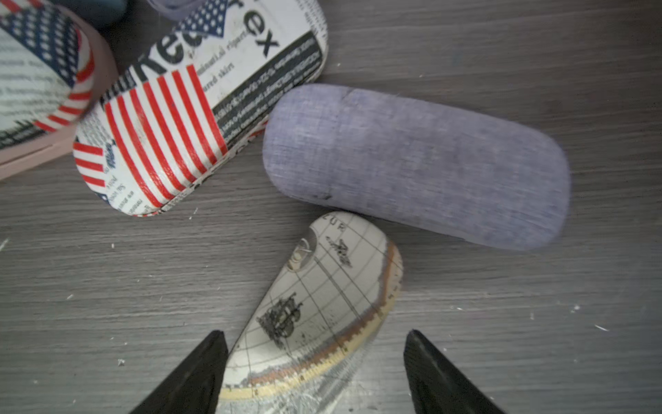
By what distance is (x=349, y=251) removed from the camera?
0.399 ft

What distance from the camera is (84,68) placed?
116 millimetres

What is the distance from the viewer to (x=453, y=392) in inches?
2.55

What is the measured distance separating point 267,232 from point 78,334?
0.141m

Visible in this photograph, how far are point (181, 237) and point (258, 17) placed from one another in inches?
5.15

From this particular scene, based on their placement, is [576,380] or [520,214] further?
[576,380]

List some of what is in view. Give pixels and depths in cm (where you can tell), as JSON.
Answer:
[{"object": "lilac case", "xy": [415, 165], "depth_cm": 11.4}, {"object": "map-print glasses case", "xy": [322, 279]}, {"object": "flag-and-newsprint case", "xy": [179, 118], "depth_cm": 12.4}]

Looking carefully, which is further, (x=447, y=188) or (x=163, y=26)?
(x=163, y=26)

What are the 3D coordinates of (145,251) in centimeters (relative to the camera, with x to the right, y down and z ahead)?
(-11.5, 2.6, 15.4)

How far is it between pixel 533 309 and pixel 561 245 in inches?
1.60

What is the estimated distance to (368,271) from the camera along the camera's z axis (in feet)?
0.398

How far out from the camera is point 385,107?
0.395 ft

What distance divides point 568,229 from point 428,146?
0.111 m

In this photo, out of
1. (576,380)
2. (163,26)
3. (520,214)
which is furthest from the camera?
(163,26)

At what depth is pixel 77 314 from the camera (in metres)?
0.154

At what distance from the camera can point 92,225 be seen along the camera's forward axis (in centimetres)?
15.6

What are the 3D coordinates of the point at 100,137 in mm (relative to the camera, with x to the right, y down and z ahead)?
(-118, -36, 125)

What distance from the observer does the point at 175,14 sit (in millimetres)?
148
